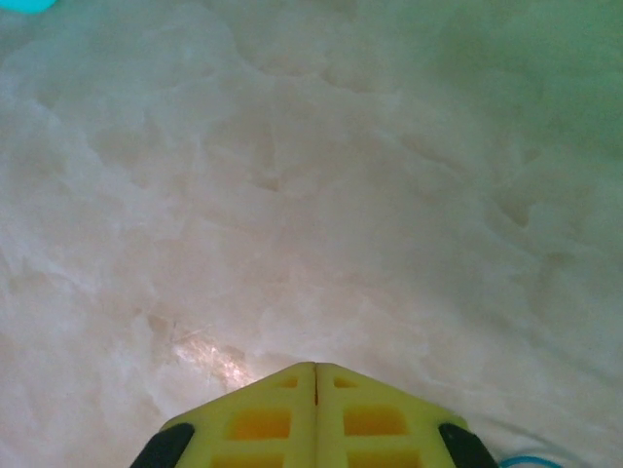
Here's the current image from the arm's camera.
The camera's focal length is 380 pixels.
Quick one: depth of the point at 156,212? Use a full sentence.
Answer:
The distance between the lens and the point at 156,212 is 6.2 in.
Quick one: depth of the point at 187,64? Use a full sentence.
Answer:
The distance between the lens and the point at 187,64 is 5.9 in.
Quick one: depth of the point at 168,414? Use a full sentence.
Answer:
The distance between the lens and the point at 168,414 is 6.4 in.
